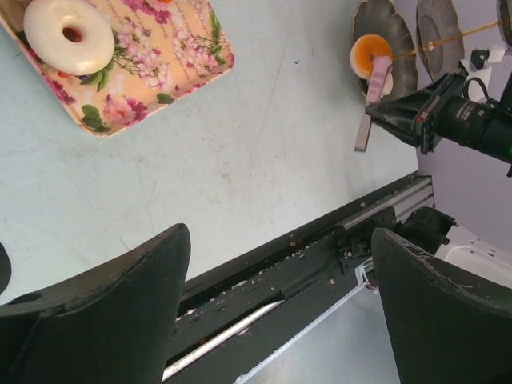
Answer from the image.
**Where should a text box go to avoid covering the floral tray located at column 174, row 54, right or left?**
right

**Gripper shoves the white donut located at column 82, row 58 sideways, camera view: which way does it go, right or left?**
left

